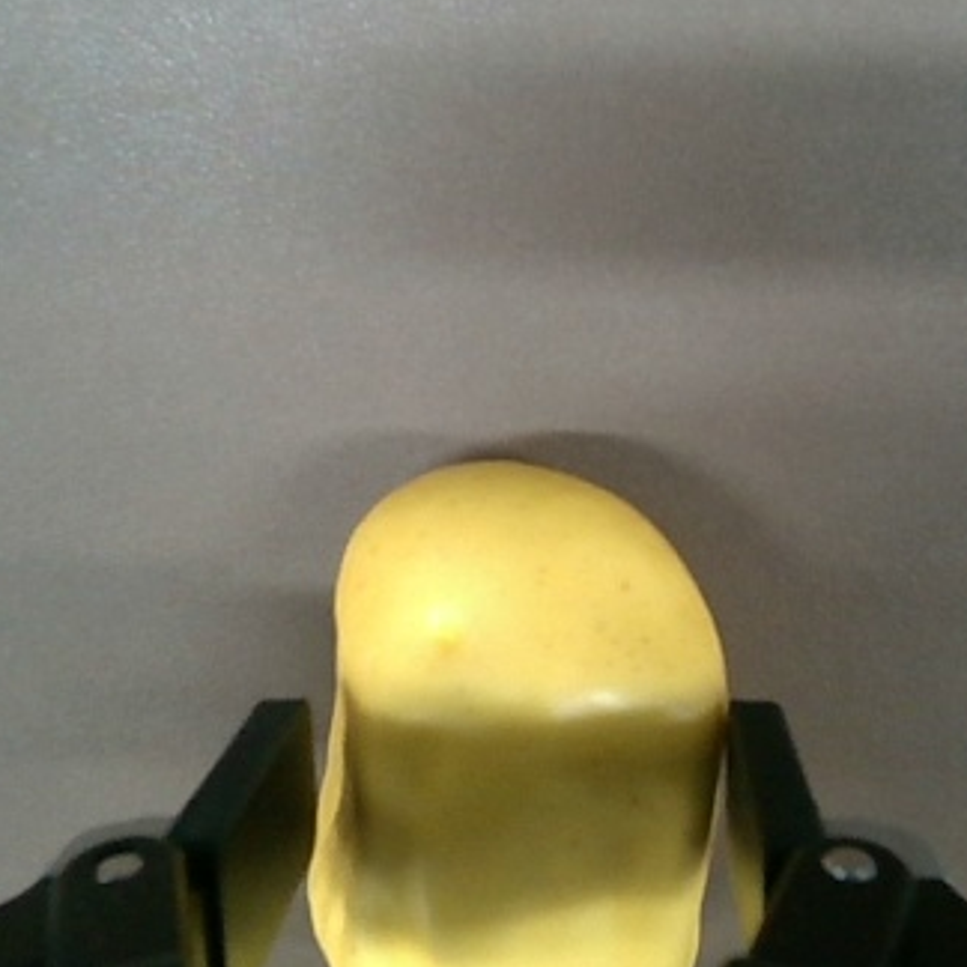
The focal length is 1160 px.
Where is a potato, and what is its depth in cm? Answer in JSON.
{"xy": [532, 684], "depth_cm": 13.8}
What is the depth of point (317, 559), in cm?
17.7
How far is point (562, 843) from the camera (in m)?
0.143
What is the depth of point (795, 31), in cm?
16.1
